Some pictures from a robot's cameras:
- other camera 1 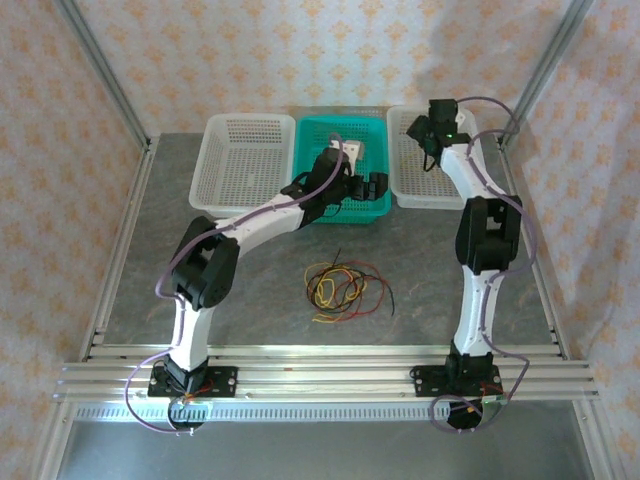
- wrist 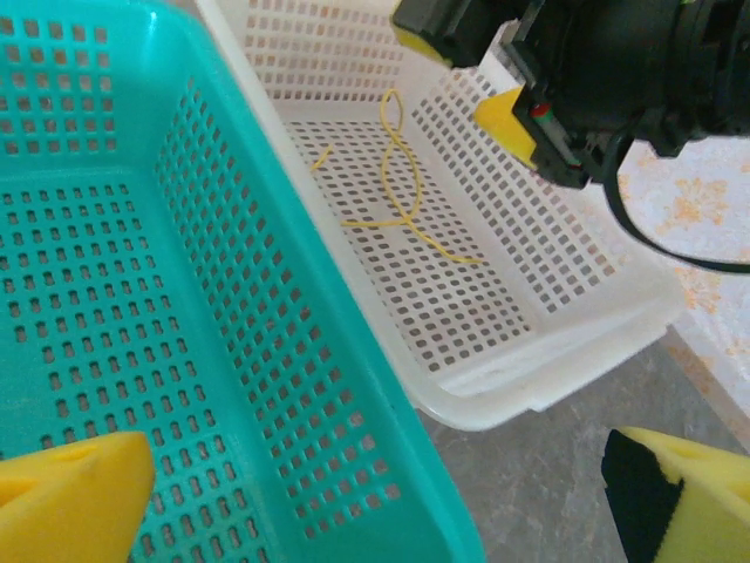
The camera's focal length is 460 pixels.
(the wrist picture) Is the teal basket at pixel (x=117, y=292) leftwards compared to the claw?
Yep.
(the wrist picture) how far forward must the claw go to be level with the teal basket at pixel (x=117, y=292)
165 mm or so.
